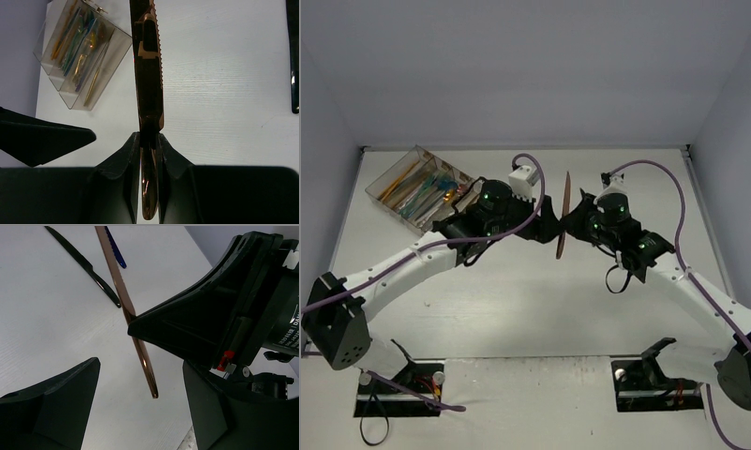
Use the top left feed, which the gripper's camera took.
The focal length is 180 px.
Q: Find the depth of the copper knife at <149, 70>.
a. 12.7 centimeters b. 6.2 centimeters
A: a
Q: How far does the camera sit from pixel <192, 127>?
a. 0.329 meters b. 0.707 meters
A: a
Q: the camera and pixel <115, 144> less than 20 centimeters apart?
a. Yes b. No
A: b
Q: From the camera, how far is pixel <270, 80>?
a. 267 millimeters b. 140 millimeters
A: a
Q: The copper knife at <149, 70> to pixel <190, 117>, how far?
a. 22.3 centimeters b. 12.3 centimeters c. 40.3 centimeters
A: a
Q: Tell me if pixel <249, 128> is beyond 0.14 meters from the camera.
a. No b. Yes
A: b
